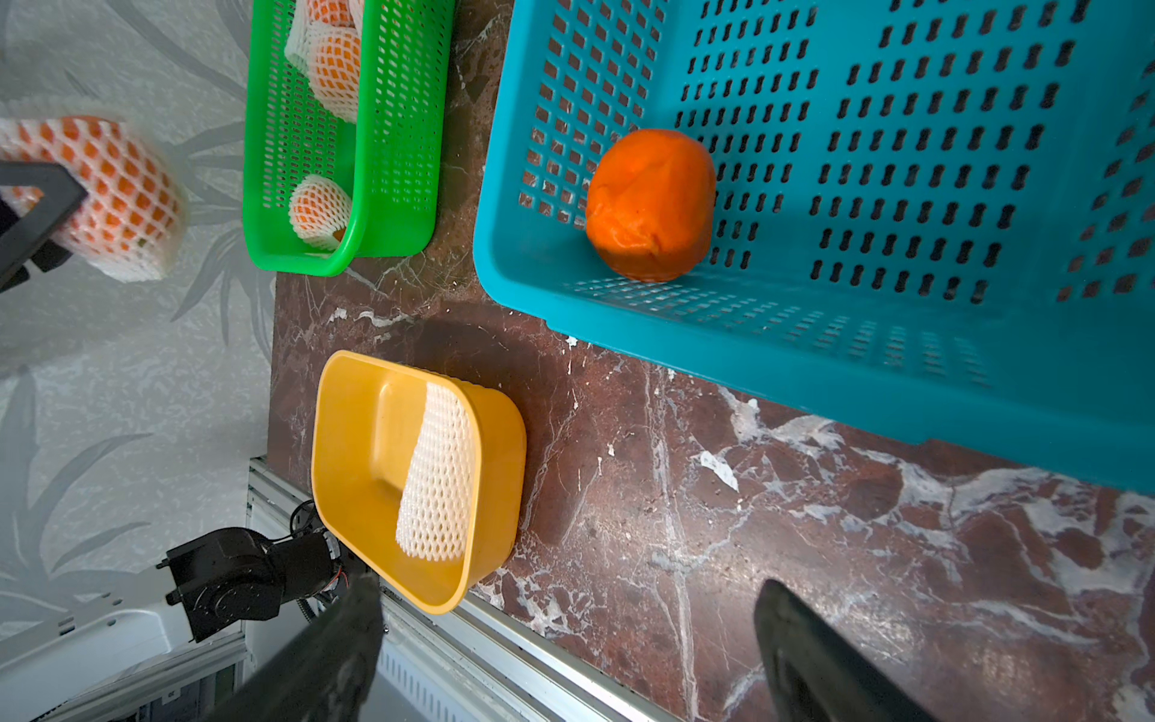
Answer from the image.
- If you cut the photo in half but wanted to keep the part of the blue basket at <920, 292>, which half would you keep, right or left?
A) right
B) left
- A
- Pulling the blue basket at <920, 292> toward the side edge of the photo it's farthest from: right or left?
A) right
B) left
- B
